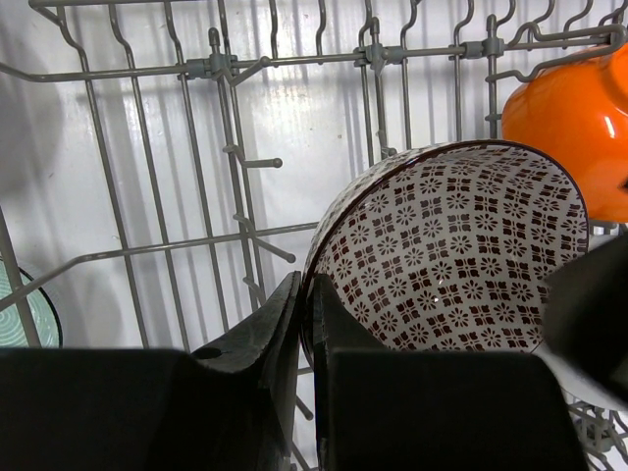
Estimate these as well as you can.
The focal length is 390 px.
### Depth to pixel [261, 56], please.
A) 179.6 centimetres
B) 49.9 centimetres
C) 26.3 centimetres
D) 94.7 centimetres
C)

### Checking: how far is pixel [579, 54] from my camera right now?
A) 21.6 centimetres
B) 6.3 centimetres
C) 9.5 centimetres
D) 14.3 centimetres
A)

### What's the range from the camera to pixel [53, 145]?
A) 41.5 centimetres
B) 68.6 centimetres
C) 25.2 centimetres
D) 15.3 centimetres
C)

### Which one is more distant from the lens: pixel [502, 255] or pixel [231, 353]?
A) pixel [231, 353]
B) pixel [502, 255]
B)

